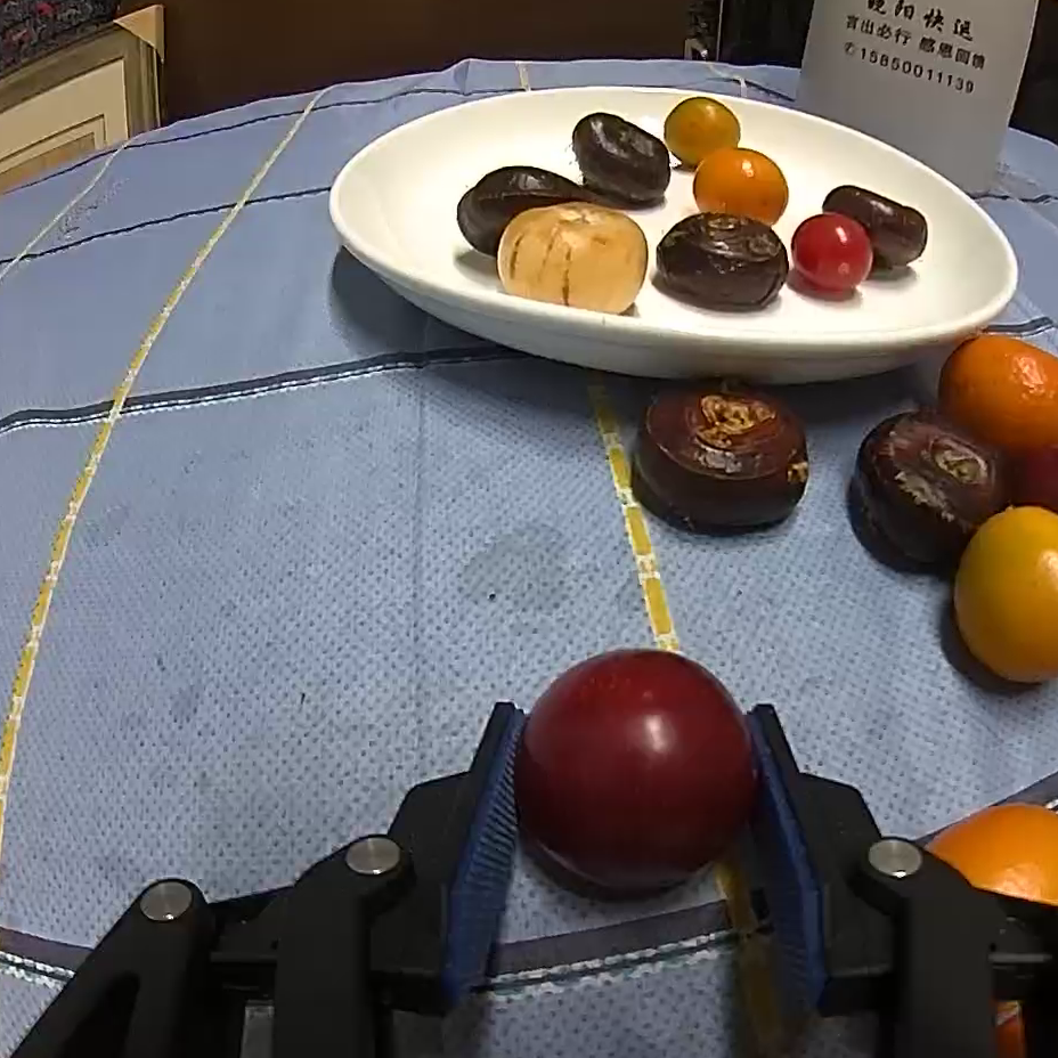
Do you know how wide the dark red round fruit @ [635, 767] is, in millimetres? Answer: 36
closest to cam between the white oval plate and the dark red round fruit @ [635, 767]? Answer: dark red round fruit
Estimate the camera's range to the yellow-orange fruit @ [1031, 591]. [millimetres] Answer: 123
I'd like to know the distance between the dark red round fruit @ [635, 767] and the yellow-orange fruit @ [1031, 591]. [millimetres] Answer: 87
